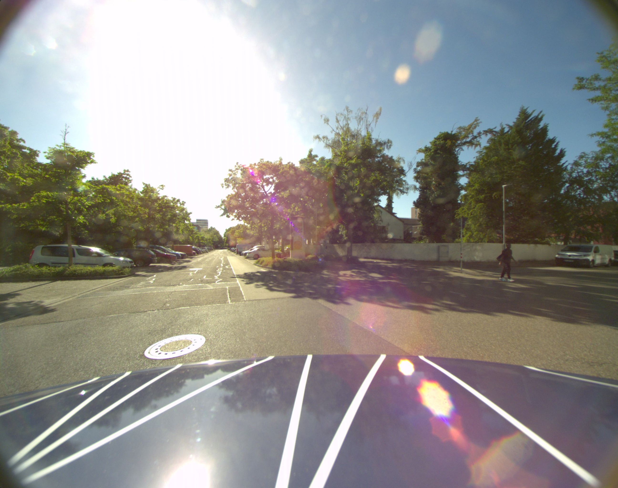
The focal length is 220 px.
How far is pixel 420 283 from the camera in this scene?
1016 centimetres

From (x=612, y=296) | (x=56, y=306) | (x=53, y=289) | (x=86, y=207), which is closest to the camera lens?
(x=56, y=306)

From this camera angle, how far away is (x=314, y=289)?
8.50 meters

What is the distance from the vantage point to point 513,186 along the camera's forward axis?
2122 centimetres

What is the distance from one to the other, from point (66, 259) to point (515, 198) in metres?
36.5

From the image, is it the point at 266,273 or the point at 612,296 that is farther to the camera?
the point at 266,273

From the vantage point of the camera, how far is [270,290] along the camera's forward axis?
26.7ft

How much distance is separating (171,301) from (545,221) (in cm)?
3191

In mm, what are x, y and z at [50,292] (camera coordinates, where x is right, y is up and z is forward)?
(-9424, -1681, 7876)

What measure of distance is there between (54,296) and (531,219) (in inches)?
1335

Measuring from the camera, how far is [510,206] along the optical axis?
2319 centimetres

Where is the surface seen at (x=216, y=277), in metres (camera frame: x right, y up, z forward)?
(-4.95, -1.65, 11.46)

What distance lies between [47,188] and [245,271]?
9.21 m

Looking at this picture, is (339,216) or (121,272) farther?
(339,216)

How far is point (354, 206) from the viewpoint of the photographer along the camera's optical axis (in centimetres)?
1478

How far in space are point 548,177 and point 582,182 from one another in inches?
180

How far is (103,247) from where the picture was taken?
28.5m

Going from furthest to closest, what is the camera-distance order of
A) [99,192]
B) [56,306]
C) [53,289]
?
[99,192], [53,289], [56,306]

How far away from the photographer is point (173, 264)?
20.9 meters

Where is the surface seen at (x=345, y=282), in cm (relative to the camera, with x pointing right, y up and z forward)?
(170, -170, 1044)

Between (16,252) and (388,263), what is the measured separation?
29.1 meters

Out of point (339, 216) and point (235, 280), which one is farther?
point (339, 216)

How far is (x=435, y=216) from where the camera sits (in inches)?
764
